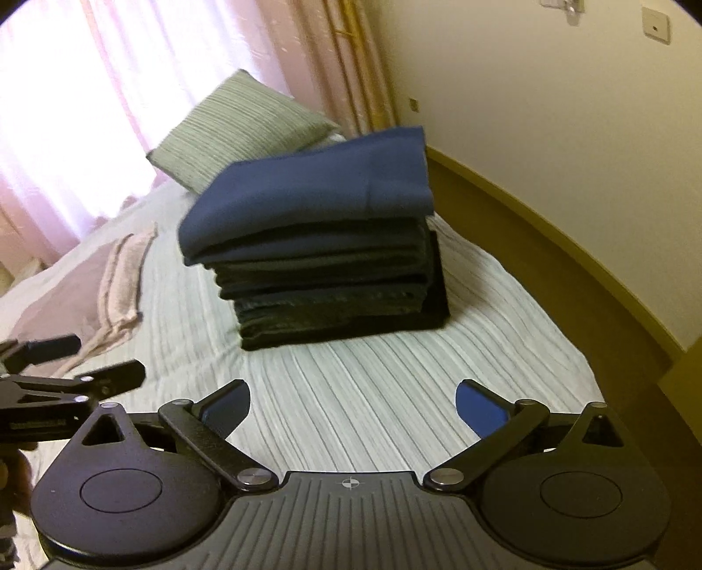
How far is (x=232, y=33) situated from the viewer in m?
1.13

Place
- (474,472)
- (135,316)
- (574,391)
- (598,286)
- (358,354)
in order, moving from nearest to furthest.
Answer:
(474,472)
(574,391)
(358,354)
(135,316)
(598,286)

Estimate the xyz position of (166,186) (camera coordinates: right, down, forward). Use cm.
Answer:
(-76.8, -52.2, 122.2)

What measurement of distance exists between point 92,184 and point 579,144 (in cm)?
224.0

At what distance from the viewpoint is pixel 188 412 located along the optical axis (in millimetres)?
81

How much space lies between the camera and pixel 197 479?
5.5cm

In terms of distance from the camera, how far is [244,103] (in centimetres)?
76.4

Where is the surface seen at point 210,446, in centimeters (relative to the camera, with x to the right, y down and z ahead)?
(-3.0, 3.2, 6.7)

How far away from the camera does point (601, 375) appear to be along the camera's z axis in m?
0.82

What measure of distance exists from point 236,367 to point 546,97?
3.855 feet

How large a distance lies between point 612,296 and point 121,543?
4.537 feet

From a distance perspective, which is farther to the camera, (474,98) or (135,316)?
(474,98)

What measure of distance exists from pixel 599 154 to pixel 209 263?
3.572 ft

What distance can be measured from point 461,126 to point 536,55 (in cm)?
60.6

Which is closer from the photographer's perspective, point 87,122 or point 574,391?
point 574,391

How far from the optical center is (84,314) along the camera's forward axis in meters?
0.71

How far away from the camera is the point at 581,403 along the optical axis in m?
0.34

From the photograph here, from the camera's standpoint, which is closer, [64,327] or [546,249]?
[64,327]

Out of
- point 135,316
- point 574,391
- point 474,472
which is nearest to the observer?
point 474,472

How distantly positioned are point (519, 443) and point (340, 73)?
4.948ft

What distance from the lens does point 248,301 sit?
0.49m

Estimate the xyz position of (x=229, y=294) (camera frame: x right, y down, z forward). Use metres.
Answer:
(-0.172, -0.018, 0.482)

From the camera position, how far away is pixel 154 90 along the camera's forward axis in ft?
3.88
